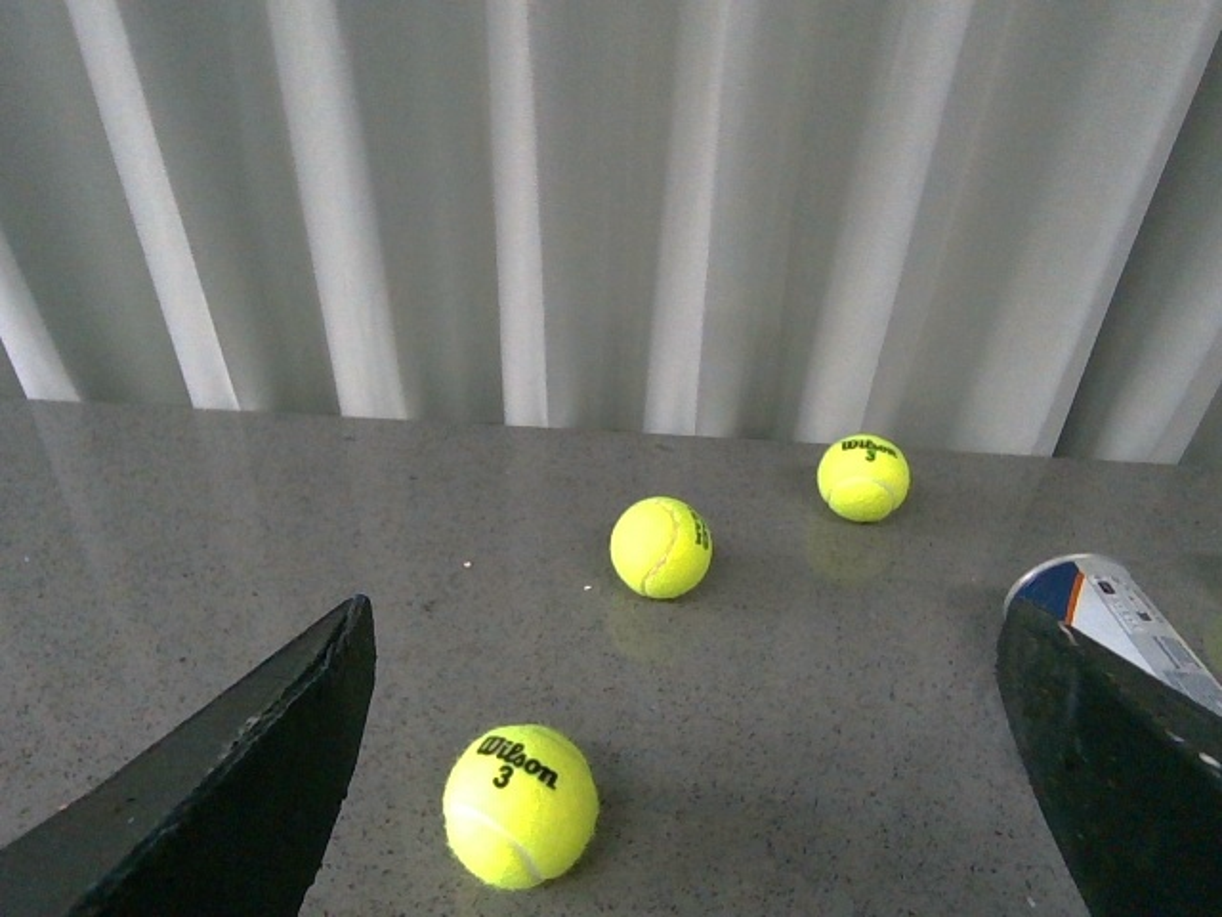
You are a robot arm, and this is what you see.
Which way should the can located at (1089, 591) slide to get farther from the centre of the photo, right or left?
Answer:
right
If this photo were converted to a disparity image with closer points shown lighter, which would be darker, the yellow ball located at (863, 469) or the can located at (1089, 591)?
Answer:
the yellow ball
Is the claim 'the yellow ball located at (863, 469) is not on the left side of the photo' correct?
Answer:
yes
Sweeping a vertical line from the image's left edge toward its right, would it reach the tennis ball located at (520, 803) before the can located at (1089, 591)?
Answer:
yes
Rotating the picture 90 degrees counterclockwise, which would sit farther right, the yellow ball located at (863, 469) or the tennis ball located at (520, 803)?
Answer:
the tennis ball
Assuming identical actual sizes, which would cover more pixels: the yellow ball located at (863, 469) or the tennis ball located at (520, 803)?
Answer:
the tennis ball
